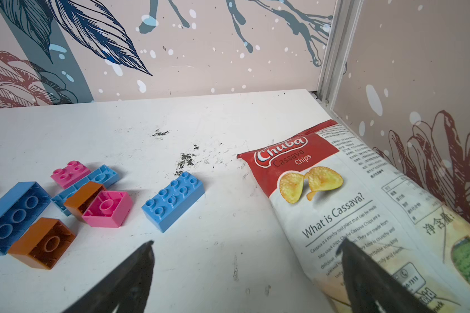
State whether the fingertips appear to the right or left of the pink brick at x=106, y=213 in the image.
Right

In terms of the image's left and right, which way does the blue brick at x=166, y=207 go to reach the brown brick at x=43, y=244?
Left

